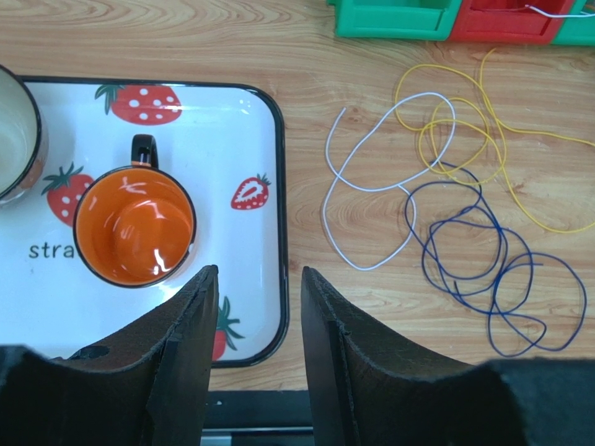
Q1. Gripper shoves the orange cup sideways, camera view: which way does it go, right or left?
A1. Left.

Q2. Suppose a robot must pull the orange cup, not push it, so it ends up further off-centre in the image. Which side of the orange cup should the gripper hold, left or right?
A2. Left.

